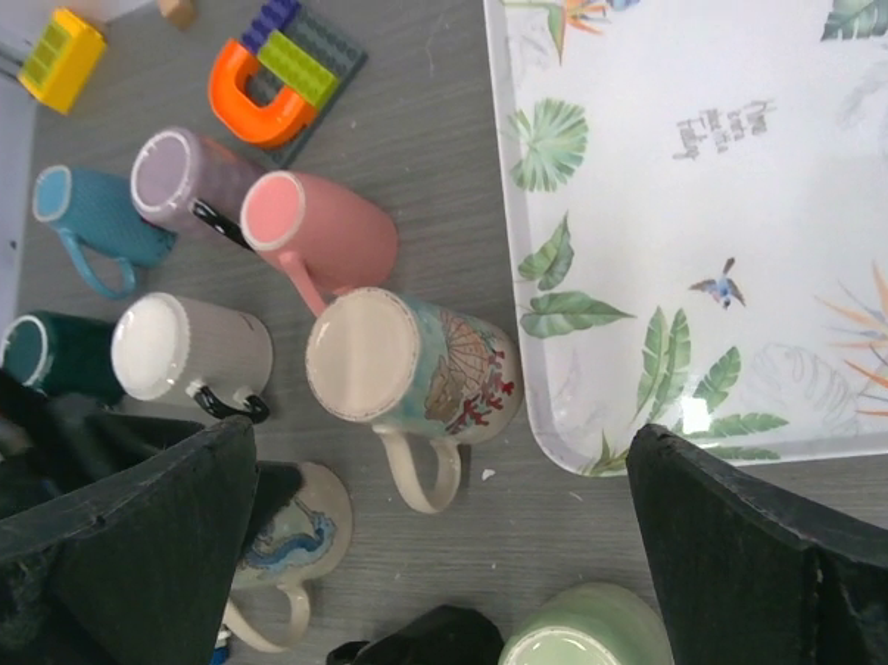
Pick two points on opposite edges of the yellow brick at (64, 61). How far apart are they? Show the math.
True size ≈ 7.2 cm
Edge pixels: (35, 45), (89, 76)
Apparent size = √((89 − 35)² + (76 − 45)²) = 62 px
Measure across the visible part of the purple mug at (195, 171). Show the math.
True size ≈ 8.2 cm
Edge pixels: (165, 228), (212, 141)
Apparent size = √((212 − 165)² + (228 − 141)²) = 99 px
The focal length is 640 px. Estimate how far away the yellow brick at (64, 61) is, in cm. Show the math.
Depth = focal length × true size ÷ apparent size = 640 × 7.2 ÷ 62 = 74.3 cm
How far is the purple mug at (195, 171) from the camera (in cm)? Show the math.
Depth = focal length × true size ÷ apparent size = 640 × 8.2 ÷ 99 = 53.0 cm
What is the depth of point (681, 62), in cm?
42.5
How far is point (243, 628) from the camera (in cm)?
42.8
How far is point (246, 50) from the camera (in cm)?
58.9
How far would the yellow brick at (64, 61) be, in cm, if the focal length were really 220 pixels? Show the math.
Depth = focal length × true size ÷ apparent size = 220 × 7.2 ÷ 62 = 25.5 cm
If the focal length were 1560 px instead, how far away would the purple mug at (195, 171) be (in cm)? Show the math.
Depth = focal length × true size ÷ apparent size = 1560 × 8.2 ÷ 99 = 129.2 cm
